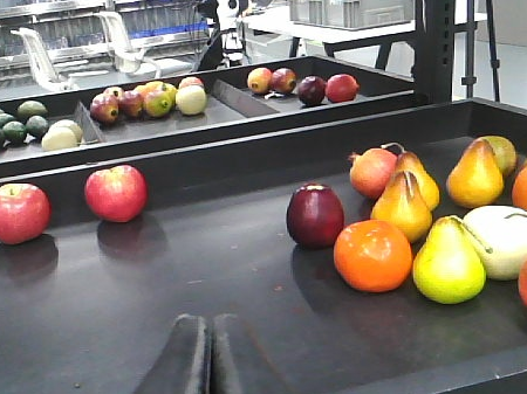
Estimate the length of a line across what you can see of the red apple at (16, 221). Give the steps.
Actual size ≈ 9.3 cm
Opposite edges: (16, 184), (16, 243)
Size in the image = 243 - 184 = 59 px
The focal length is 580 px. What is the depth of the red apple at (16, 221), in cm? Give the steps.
Depth = focal length × actual size / size in the image = 580 × 9.3 / 59 = 91.4 cm
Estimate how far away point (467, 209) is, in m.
0.824
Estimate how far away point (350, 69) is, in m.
1.609
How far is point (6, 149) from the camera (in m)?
1.485
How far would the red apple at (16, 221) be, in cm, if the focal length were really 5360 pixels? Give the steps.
Depth = focal length × actual size / size in the image = 5360 × 9.3 / 59 = 844.9 cm
